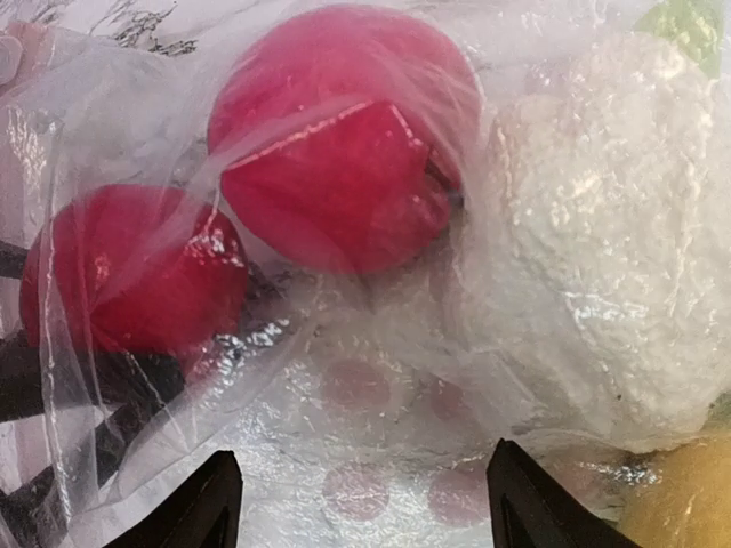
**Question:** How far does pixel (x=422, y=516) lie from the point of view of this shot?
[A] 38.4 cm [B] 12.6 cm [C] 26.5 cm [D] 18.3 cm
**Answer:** B

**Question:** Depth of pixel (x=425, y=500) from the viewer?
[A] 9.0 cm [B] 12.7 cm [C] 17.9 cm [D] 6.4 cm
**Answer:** B

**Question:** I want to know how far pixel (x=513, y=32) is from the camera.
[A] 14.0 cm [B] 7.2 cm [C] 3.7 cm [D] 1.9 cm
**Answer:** A

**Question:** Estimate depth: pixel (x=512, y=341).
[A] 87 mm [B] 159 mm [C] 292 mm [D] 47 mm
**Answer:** A

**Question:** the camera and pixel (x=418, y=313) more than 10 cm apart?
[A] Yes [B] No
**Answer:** A

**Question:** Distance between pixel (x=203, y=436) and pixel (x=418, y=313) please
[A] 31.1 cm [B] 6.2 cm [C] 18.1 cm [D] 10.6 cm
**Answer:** D

